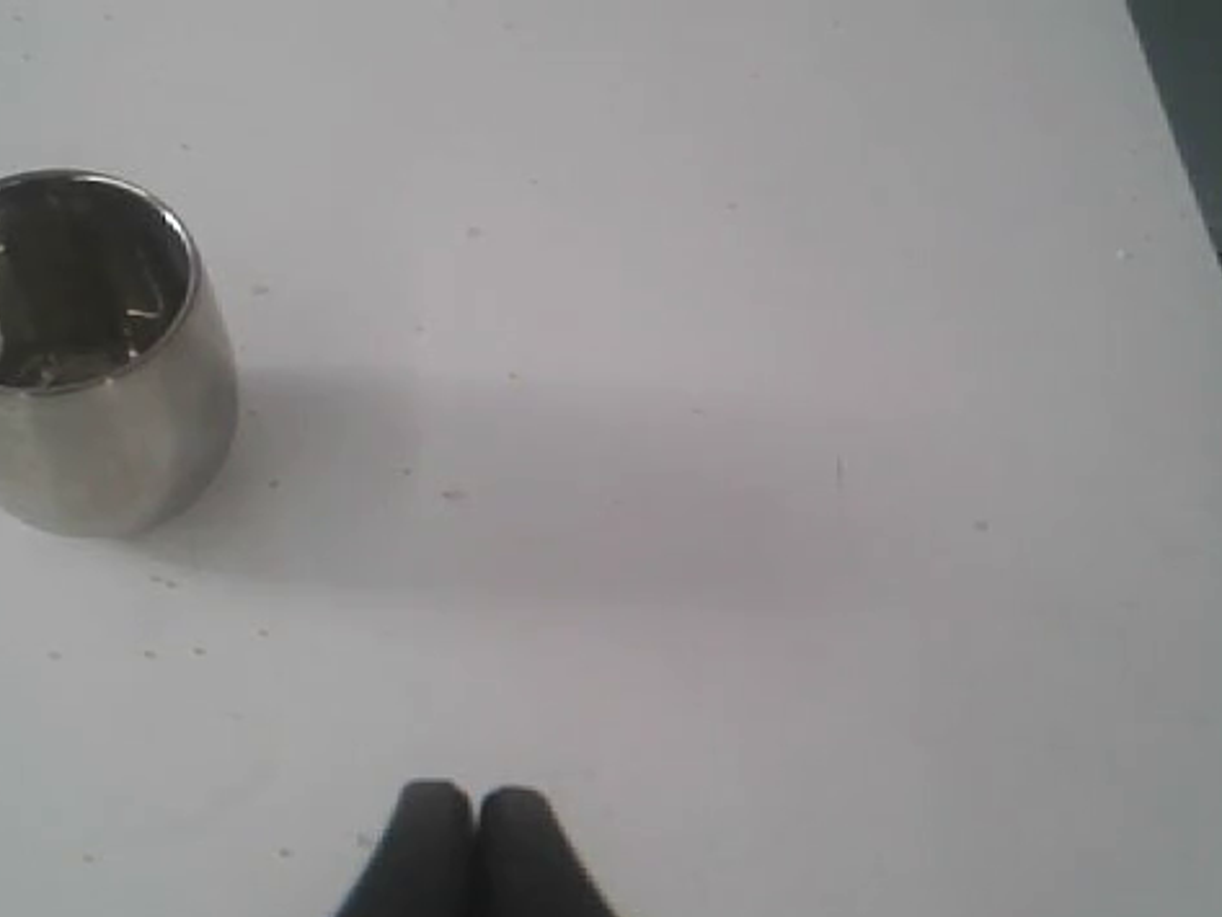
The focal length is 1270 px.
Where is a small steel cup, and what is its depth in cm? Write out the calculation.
Location: (58, 303)
Opposite edges: (10, 178), (134, 529)
Apparent span = √((134 − 10)² + (529 − 178)²) = 372 px
Physical span ≈ 10.0 cm
Distance from the camera = focal length × physical span ÷ apparent span = 1270 × 10.0 ÷ 372 = 34.1 cm
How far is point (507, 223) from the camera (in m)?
0.462
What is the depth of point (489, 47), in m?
0.513
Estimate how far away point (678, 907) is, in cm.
33.3
